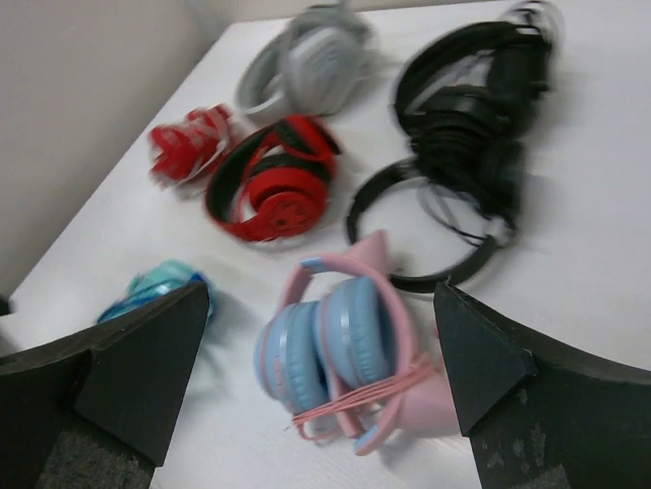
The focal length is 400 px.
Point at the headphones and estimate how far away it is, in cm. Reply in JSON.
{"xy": [338, 354], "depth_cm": 29.1}
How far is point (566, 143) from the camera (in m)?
0.383
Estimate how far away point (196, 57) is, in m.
0.856
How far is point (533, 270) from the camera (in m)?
0.334
